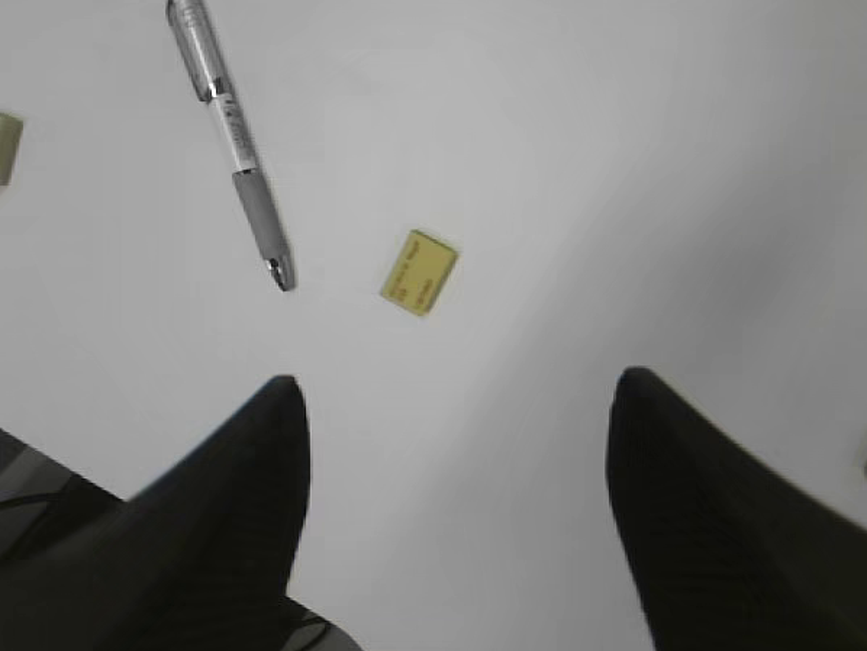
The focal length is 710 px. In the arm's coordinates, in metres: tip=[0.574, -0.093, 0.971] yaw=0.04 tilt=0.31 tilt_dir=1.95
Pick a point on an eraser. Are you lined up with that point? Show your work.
Eraser: at (424, 267)
Going straight down, the gripper lands at: (496, 275)
Gap right in the picture ≈ -0.031 m
Gap up in the picture ≈ 0.004 m
Picture right, in the arm's axes = (cos(yaw), sin(yaw)) = (cos(0.04), sin(0.04)) = (0.999, 0.040)
Picture up, in the arm's axes = (-sin(yaw), cos(yaw)) = (-0.040, 0.999)
Move = gap right × picture right + gap up × picture up = -0.031 × (0.999, 0.040) + 0.004 × (-0.040, 0.999) = (-0.031, 0.003) m
Target = tip + move = (0.574, -0.093) + (-0.031, 0.003) = (0.543, -0.090) m
Length of the move = √((-0.031)² + 0.003²) = 0.031 m
Lined up (within 0.02 m)? 0.031 ≥ 0.02, so no
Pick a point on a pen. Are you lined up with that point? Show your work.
Pen: at (189, 18)
Going straight down, the gripper lands at: (496, 275)
Gap right in the picture ≈ -0.130 m
Gap up in the picture ≈ 0.107 m
Picture right, in the arm's axes = (cos(yaw), sin(yaw)) = (cos(0.04), sin(0.04)) = (0.999, 0.040)
Picture up, in the arm's axes = (-sin(yaw), cos(yaw)) = (-0.040, 0.999)
Move = gap right × picture right + gap up × picture up = -0.130 × (0.999, 0.040) + 0.107 × (-0.040, 0.999) = (-0.134, 0.102) m
Target = tip + move = (0.574, -0.093) + (-0.134, 0.102) = (0.440, 0.009) m
Length of the move = √((-0.134)² + 0.102²) = 0.168 m
Lined up (within 0.02 m)? 0.168 ≥ 0.02, so no
